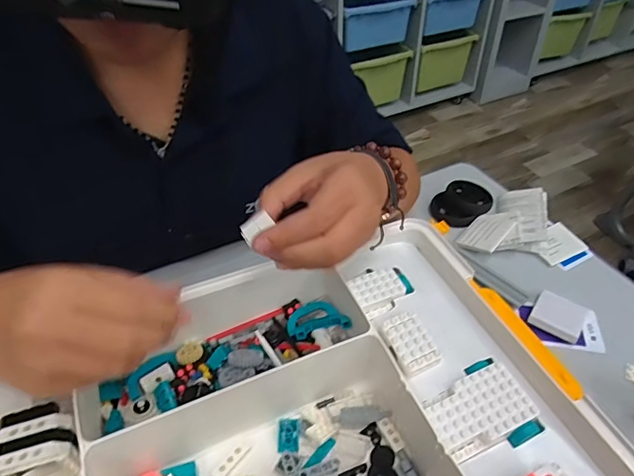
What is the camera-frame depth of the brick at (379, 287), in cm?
42.3
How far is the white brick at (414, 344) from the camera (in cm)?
37.7
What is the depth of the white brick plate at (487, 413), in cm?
34.7
